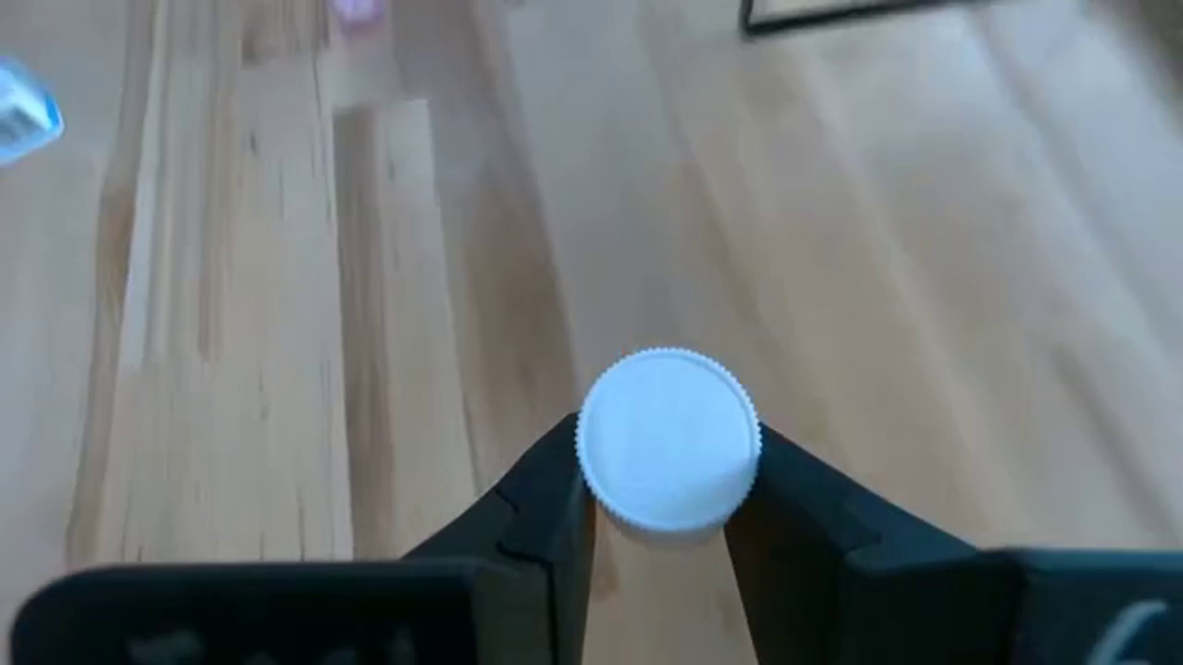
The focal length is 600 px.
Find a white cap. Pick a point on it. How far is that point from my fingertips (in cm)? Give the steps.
Where the fingertips would meet: at (660, 437), depth ≈ 10.9 cm
White cap: at (668, 433), depth ≈ 8.3 cm
Forward = object depth - fingertip depth = 8.3 - 10.9 = -2.6 cm
Right of the fingertips ≈ -0.2 cm
Down from the fingertips ≈ -0.5 cm
Straight-line distance = √(forward² + right² + down²) = √((-2.6)² + (-0.2)² + (-0.5)²) = 2.7 cm
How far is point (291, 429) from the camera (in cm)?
21.8
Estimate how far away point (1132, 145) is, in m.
0.26
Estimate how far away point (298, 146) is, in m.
0.27
